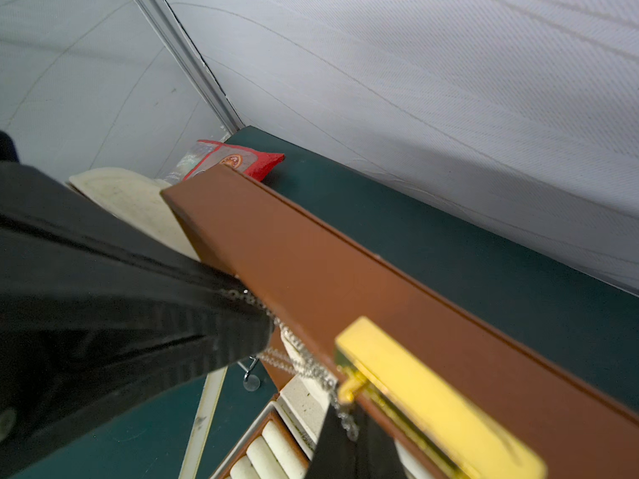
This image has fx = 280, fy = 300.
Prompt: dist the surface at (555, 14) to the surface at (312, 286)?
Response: 220mm

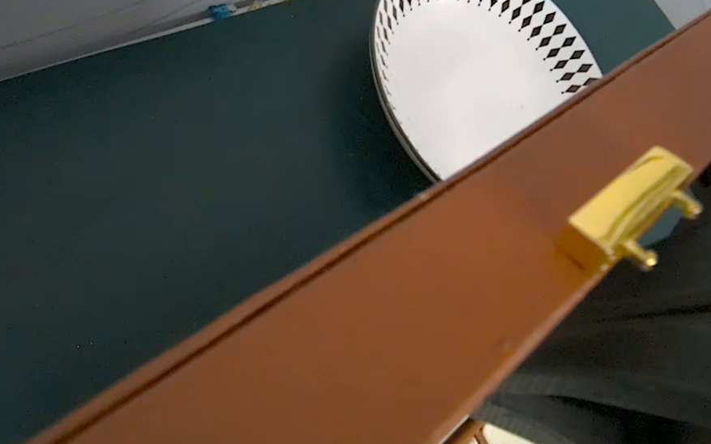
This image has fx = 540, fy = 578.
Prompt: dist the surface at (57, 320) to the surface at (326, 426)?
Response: 227mm

